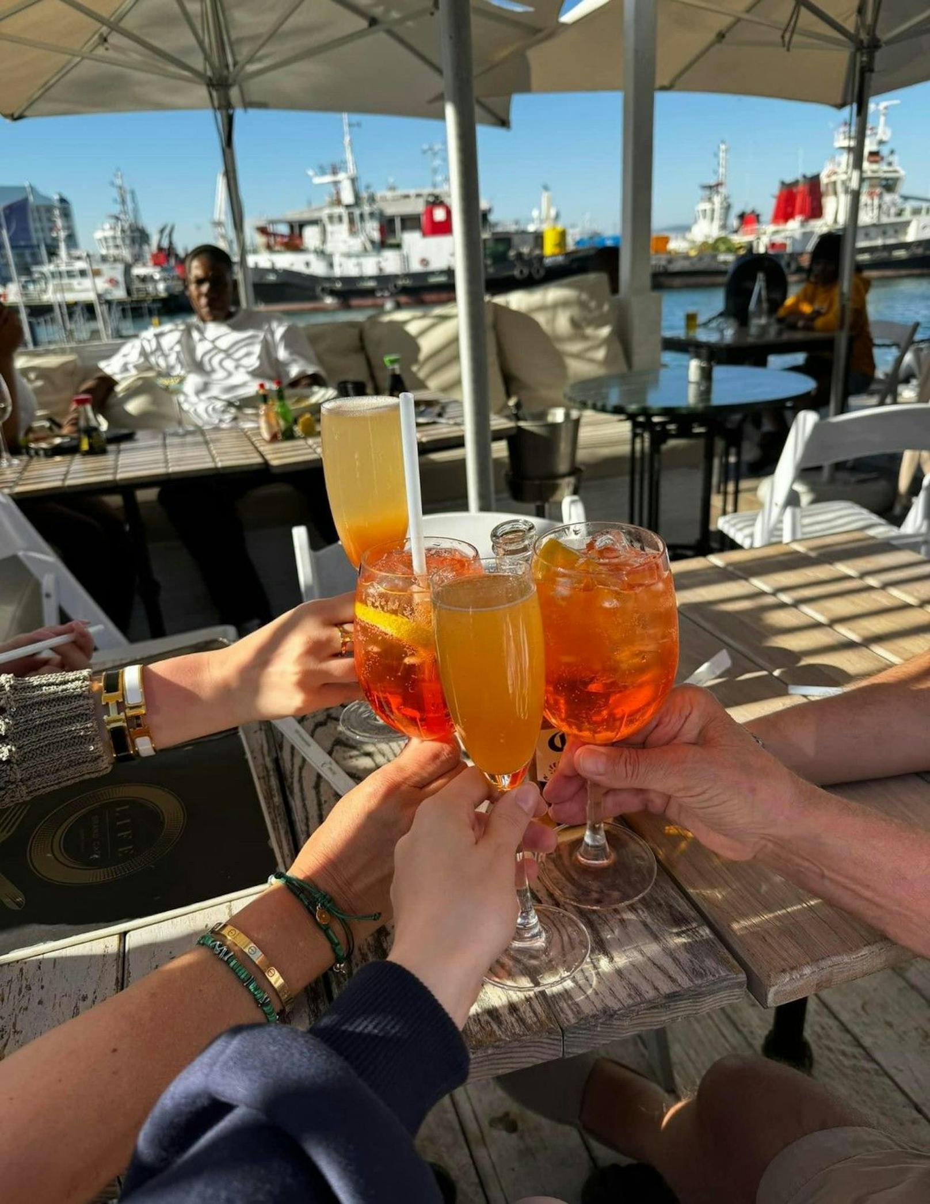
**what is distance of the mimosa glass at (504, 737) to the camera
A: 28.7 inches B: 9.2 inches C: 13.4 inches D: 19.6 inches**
D: 19.6 inches

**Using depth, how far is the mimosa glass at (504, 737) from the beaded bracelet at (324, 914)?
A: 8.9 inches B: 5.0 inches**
B: 5.0 inches

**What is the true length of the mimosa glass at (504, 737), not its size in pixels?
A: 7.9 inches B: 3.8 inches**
A: 7.9 inches

